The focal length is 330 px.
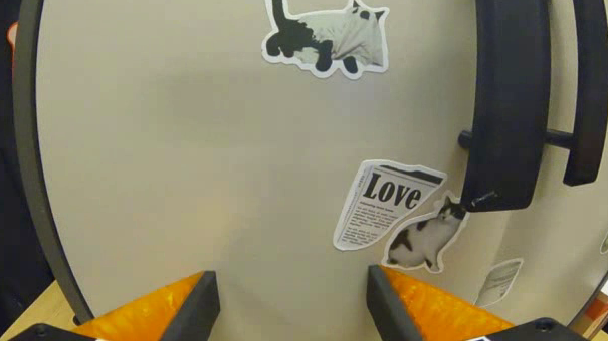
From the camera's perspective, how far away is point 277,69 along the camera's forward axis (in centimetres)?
12.5

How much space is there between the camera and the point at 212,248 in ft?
0.501

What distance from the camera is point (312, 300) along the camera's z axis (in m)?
0.167

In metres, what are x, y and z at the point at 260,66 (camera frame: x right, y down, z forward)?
(-0.018, -0.048, 0.124)

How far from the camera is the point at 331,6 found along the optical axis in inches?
4.57

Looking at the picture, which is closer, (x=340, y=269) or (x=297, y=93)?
(x=297, y=93)

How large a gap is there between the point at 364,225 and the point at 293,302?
0.066 metres

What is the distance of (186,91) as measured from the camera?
0.126m

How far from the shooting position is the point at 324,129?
13.5 cm

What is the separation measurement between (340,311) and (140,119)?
0.158m

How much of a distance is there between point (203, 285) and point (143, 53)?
0.123 metres

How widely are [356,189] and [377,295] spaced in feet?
0.196

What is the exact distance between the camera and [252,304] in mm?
166

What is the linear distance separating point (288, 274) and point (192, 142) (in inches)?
3.51

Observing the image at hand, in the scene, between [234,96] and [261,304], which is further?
[261,304]

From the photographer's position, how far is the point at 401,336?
9.7 centimetres

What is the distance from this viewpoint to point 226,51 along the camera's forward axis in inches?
4.77

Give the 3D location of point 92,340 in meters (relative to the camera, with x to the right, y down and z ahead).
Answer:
(-0.064, 0.064, 0.071)

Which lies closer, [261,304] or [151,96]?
[151,96]

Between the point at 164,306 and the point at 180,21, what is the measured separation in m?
0.136

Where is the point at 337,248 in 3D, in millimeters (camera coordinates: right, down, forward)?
(16, 44, 155)
